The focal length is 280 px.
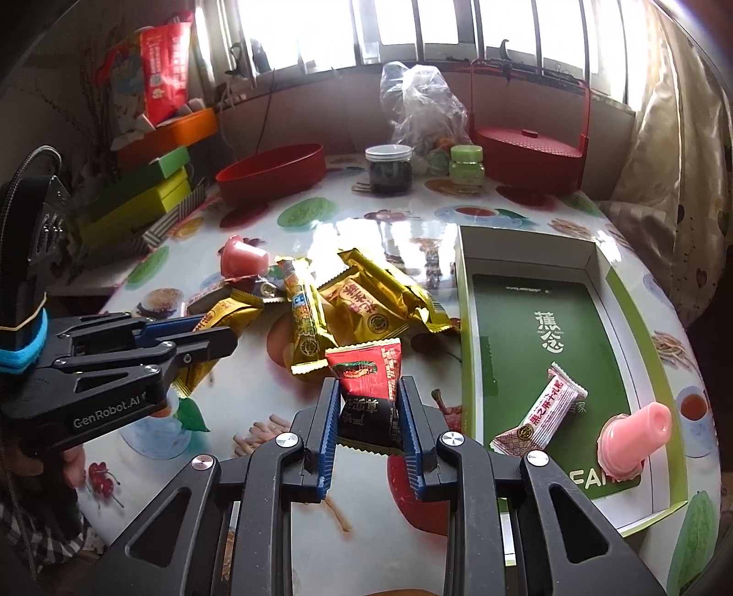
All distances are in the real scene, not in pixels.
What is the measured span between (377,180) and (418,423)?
1.258 ft

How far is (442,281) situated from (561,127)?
59.2 cm

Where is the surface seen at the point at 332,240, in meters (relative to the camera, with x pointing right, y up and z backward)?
(-0.036, 0.080, -0.306)

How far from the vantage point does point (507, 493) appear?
61mm

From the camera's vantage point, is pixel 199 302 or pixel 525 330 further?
pixel 199 302

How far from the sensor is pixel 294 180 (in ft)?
1.38

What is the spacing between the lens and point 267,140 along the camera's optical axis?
0.60 meters

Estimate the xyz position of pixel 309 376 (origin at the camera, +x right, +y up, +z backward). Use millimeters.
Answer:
(-37, -42, -180)

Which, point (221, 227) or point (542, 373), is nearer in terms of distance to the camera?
point (542, 373)

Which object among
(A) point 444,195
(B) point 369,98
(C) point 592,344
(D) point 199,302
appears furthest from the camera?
(B) point 369,98

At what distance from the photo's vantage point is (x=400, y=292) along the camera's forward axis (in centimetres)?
20.4

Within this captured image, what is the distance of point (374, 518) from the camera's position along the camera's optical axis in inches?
4.70

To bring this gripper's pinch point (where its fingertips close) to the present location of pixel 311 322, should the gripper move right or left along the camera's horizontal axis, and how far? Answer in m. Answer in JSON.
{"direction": "left", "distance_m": 0.038}

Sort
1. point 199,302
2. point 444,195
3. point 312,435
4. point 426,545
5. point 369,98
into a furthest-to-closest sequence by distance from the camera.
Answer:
point 369,98, point 444,195, point 199,302, point 426,545, point 312,435

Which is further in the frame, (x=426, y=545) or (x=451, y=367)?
(x=451, y=367)

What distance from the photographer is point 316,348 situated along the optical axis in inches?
7.30

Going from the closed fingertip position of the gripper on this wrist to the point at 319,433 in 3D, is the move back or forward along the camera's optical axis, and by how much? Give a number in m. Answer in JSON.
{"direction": "back", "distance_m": 0.048}

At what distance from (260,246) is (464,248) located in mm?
234

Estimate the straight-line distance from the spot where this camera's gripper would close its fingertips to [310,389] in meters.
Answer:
0.07

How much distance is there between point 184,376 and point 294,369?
71 millimetres

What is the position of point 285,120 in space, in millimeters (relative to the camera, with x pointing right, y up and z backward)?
(-200, 477, -564)

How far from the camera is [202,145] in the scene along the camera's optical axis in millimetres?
546

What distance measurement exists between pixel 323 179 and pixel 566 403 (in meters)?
0.49

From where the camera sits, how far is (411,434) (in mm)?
81

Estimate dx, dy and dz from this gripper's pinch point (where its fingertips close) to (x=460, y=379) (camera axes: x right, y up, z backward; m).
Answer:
(0.060, -0.007, -0.042)

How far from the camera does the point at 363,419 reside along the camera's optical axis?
10.4cm

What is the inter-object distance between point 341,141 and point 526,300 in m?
0.58
